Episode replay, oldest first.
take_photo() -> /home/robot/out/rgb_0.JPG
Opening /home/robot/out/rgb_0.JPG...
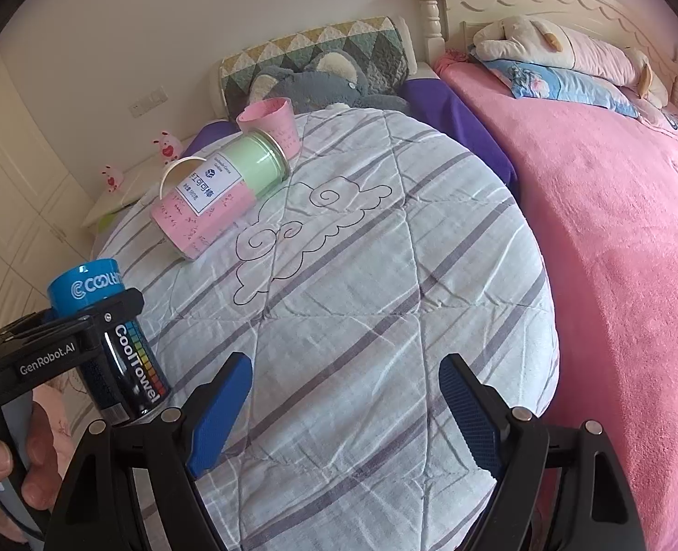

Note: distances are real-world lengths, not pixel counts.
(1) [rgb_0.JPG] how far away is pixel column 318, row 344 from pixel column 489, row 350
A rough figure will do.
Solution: Just about 106 millimeters.
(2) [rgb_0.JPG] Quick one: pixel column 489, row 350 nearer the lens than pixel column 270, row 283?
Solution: yes
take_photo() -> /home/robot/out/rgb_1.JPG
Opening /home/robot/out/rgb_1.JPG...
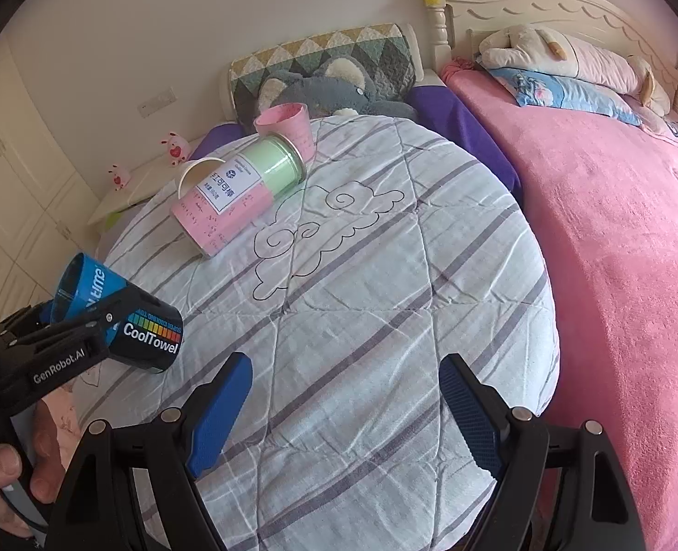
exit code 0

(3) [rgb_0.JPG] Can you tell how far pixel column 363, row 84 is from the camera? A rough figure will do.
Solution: 752 millimeters.
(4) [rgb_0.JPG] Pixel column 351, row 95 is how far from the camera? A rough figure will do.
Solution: Around 749 millimeters.
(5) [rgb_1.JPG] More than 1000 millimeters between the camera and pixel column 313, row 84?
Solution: no
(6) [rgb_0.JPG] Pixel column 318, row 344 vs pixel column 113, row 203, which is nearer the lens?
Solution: It's pixel column 318, row 344.
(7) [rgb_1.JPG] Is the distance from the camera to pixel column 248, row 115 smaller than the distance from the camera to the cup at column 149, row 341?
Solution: no
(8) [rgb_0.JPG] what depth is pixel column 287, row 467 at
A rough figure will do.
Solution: Close to 134 millimeters.
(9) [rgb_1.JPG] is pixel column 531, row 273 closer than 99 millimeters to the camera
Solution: no
